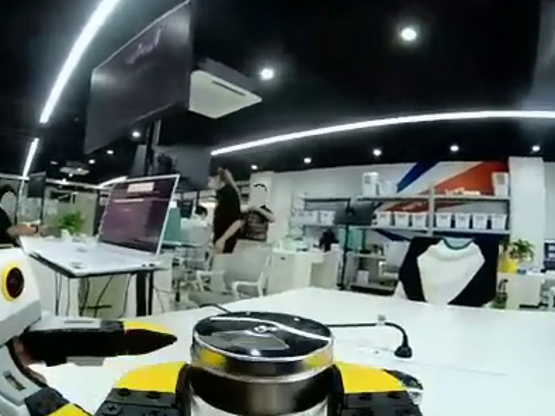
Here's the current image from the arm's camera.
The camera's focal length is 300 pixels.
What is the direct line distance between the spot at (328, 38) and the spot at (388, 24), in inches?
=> 25.6 in
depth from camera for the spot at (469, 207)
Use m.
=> 4.213 m
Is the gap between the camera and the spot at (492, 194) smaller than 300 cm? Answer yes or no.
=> no
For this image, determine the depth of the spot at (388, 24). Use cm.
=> 230.8 cm
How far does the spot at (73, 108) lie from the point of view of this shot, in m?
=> 3.784 m
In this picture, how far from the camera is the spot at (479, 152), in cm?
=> 433.1 cm
